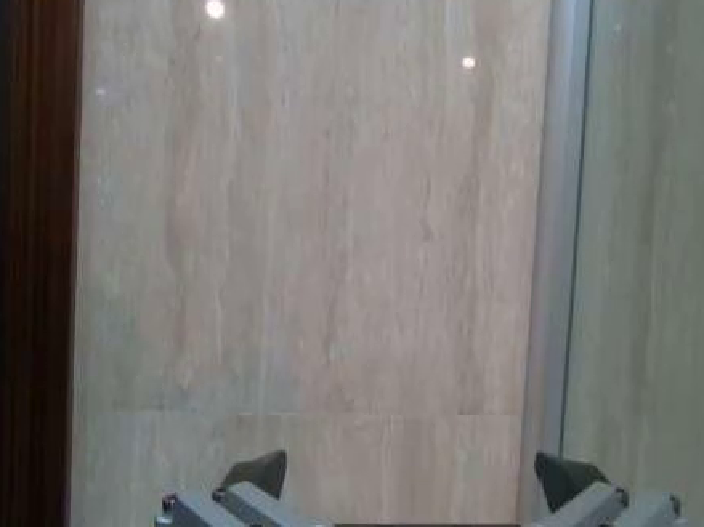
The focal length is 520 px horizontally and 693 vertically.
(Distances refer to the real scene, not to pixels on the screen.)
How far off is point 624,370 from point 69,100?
26.59 inches

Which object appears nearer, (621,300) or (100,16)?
(100,16)

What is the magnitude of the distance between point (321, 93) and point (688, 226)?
1.676 feet

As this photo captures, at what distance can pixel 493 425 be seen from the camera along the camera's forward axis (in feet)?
2.031

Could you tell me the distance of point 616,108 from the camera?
63.8 centimetres

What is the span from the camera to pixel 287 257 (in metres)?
0.560

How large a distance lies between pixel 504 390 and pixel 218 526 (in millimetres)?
538

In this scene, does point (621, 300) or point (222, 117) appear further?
point (621, 300)

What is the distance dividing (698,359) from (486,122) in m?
0.398

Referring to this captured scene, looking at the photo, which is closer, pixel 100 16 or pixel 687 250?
pixel 100 16

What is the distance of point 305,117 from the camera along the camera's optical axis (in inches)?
22.14

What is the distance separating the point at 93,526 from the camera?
0.520m

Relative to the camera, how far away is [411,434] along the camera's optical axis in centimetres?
59.4

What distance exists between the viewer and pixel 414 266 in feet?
1.947

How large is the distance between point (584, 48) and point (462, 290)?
0.841 feet

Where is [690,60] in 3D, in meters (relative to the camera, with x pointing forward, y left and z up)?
(0.669, -0.450, 0.203)

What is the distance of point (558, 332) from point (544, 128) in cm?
18.7

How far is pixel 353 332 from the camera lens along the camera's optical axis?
57.7 centimetres

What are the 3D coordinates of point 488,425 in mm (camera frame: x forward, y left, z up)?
(618, -167, -148)

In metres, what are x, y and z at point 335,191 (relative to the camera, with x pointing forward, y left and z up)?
(0.571, 0.016, 0.058)

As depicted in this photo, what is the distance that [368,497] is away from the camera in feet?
1.911
